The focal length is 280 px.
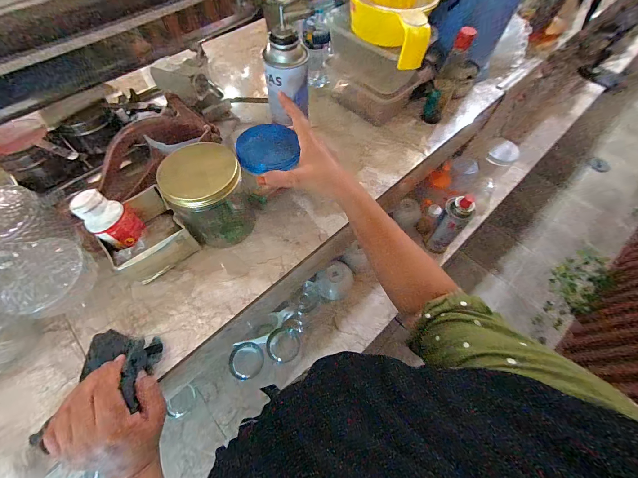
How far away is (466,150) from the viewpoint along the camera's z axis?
31.60 inches

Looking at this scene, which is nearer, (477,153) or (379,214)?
(379,214)

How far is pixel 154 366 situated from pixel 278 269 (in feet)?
0.623

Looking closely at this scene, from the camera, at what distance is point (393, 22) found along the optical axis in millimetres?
404

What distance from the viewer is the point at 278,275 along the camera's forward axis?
1.341ft

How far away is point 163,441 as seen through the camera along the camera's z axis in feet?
1.764

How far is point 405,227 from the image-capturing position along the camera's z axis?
0.781 metres

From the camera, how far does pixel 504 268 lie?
1.564 m

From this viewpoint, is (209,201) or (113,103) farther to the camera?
(113,103)

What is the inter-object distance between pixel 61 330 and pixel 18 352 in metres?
0.042

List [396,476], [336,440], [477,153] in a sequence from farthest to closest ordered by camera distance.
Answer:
1. [477,153]
2. [336,440]
3. [396,476]

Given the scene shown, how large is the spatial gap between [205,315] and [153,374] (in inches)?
3.37

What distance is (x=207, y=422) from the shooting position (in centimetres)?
56.7

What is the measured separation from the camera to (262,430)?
13.77 inches

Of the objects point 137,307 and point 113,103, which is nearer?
point 137,307

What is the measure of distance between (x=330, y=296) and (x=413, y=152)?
36.1 centimetres

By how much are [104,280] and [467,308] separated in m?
0.468

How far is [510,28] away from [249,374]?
0.920m

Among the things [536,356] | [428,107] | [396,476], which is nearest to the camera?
[536,356]

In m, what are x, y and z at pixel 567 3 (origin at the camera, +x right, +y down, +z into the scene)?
(0.614, -0.581, 0.694)

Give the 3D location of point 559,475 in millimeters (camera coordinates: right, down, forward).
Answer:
(207, 203, 243)

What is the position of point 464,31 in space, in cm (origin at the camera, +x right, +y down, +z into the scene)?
(23.7, -33.8, 45.8)

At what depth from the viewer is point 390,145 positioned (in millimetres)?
538
